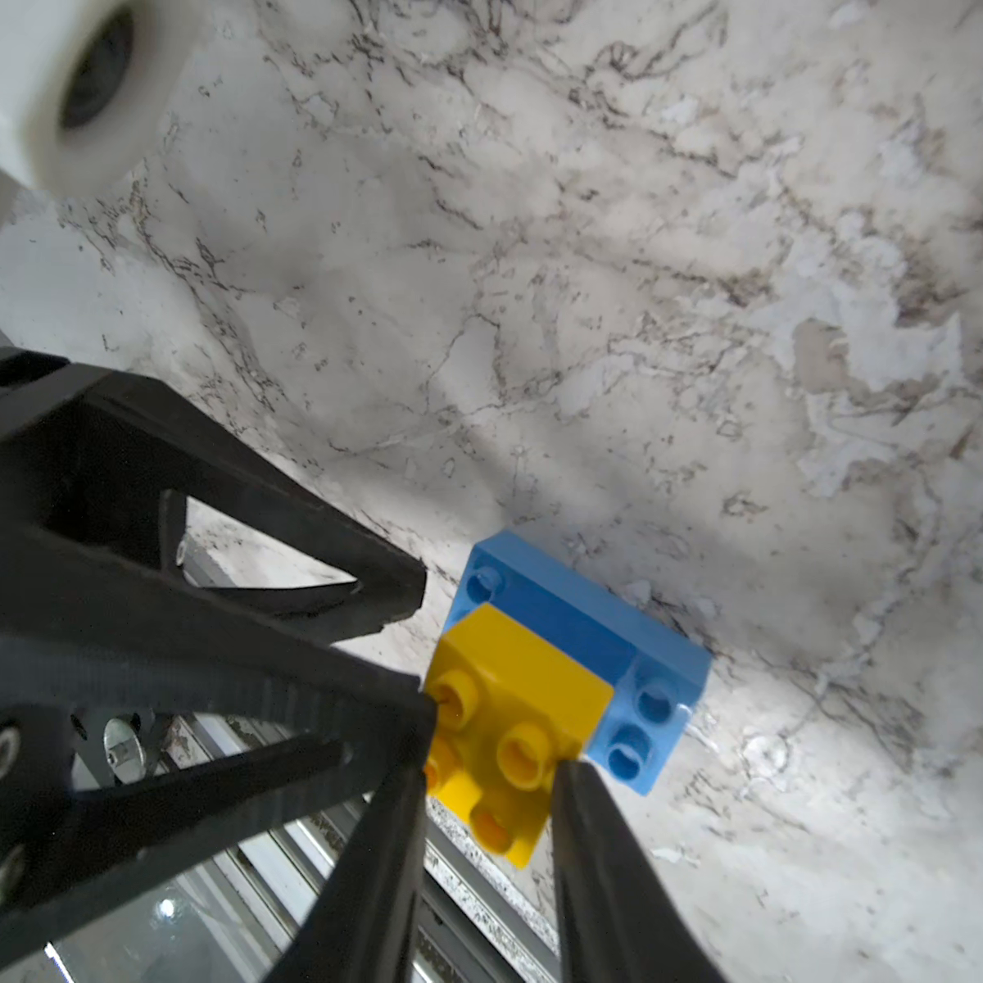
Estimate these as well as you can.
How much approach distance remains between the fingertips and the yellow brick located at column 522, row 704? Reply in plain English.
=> For the fingertips to be even with the yellow brick located at column 522, row 704, the arm must advance 0.009 metres.
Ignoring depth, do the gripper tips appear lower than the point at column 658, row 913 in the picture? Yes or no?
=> No.
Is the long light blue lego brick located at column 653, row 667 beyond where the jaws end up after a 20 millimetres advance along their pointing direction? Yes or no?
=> Yes.
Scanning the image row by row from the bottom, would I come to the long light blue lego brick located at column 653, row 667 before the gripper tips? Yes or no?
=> No.
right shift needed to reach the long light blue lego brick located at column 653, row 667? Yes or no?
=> Yes.
